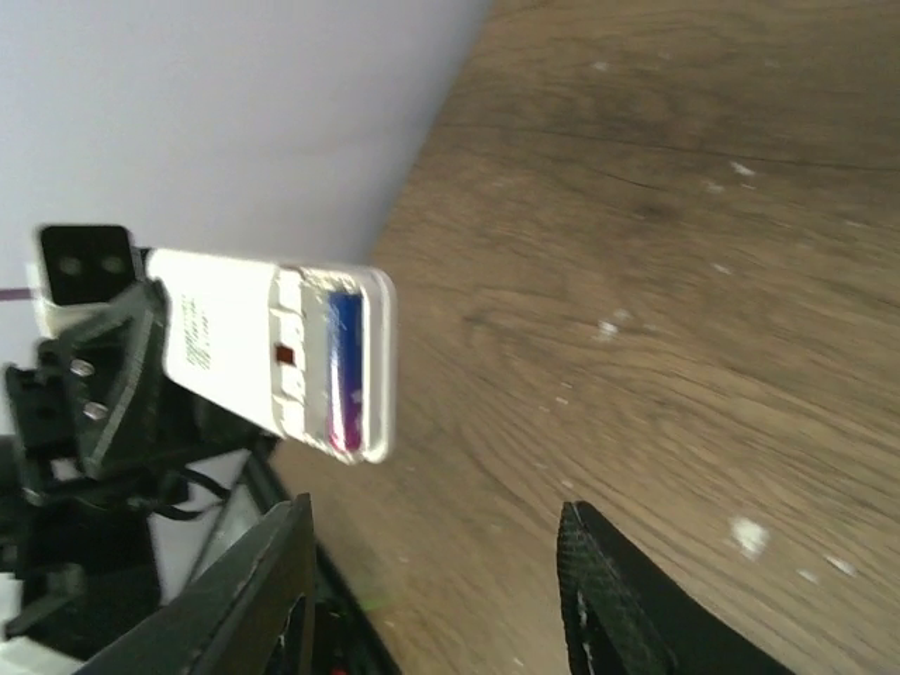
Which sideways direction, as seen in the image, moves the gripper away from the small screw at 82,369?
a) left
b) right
b
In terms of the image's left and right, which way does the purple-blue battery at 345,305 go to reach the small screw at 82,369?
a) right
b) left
b
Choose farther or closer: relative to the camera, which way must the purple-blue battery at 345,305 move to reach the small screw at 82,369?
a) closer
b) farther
b
